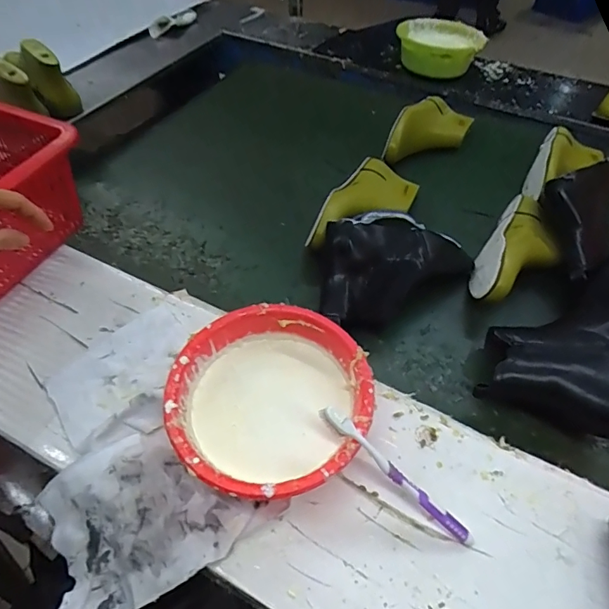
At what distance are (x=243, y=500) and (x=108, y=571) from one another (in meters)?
0.135

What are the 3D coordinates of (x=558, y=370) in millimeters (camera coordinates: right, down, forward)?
(277, 72, 483)

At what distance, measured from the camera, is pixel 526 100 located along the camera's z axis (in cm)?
99.0

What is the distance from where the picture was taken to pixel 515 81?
102.2 centimetres

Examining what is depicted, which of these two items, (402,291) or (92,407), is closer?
(92,407)

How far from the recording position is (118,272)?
61.2 cm

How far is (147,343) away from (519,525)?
441 mm

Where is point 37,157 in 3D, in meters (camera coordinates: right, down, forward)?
(-0.300, -0.166, 0.511)

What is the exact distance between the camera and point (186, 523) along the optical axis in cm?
41.3

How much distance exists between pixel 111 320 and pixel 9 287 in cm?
15.8

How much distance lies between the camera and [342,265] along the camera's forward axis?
576 mm

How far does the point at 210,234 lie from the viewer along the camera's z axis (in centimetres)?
74.7

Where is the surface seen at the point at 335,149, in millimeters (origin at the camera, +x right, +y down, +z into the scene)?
(79, -389, 1125)

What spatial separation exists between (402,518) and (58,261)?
0.540 meters

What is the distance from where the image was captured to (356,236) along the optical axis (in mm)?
589

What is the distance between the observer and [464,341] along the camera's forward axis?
59.4cm

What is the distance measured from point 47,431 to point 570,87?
1.258 m

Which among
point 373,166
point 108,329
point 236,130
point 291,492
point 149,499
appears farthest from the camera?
point 236,130

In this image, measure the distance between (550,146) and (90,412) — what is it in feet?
2.637

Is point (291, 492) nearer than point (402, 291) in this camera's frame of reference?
Yes

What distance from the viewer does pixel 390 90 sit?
1.034 m

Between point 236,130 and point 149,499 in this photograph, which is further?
point 236,130

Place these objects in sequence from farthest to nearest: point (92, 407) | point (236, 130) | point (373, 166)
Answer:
point (236, 130), point (373, 166), point (92, 407)
